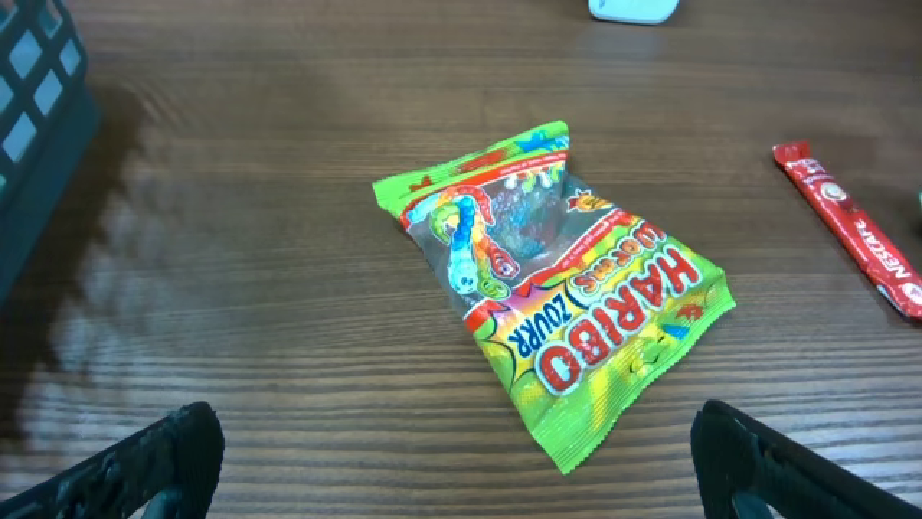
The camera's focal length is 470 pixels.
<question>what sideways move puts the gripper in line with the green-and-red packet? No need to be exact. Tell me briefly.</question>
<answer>From here, 7 centimetres to the right.</answer>
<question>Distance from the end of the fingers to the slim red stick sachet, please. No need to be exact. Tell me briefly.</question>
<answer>Something like 35 centimetres.</answer>
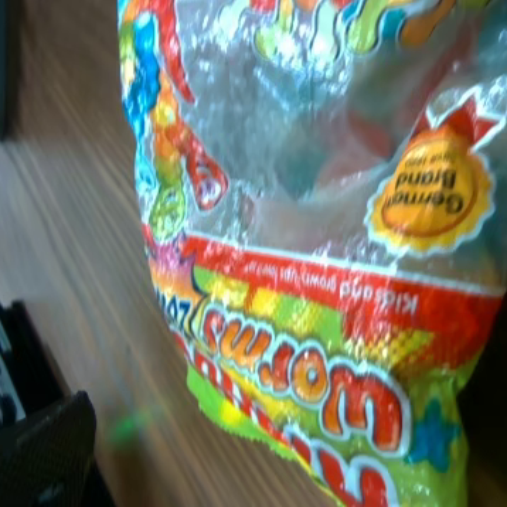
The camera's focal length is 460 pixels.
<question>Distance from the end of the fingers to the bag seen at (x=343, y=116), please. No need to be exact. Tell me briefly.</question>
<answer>Something like 6 centimetres.</answer>
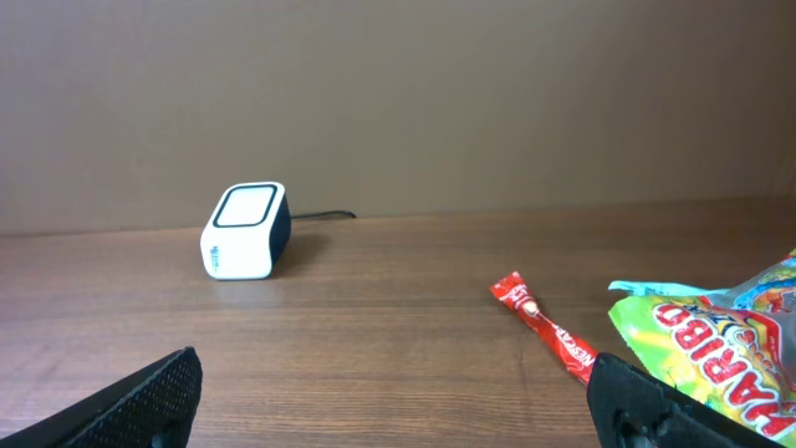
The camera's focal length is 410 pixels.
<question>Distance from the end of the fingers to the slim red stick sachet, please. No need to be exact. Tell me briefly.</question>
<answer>Something like 29 centimetres.</answer>
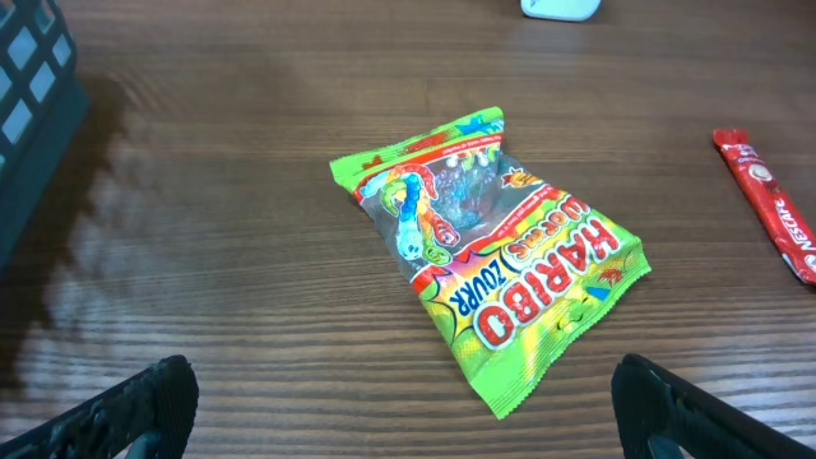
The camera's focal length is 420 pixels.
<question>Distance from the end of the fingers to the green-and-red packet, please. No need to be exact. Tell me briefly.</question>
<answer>Something like 16 centimetres.</answer>
